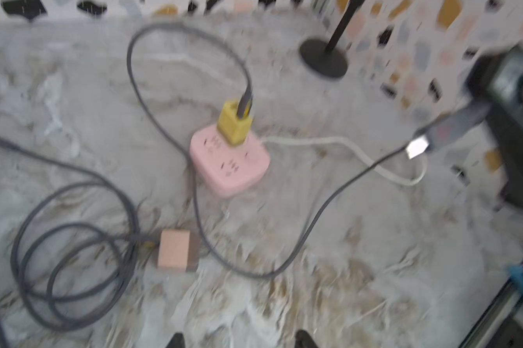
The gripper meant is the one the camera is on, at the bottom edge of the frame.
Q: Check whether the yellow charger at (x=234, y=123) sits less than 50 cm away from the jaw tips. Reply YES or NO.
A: YES
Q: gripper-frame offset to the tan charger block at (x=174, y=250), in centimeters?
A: left 7.1 cm, down 9.4 cm, forward 17.3 cm
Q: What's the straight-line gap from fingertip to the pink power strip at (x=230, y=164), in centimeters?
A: around 28.0 cm
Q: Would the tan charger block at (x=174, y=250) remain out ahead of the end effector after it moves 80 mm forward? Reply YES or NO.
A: YES
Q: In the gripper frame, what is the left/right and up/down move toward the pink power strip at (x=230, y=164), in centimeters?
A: left 1.2 cm, down 3.8 cm
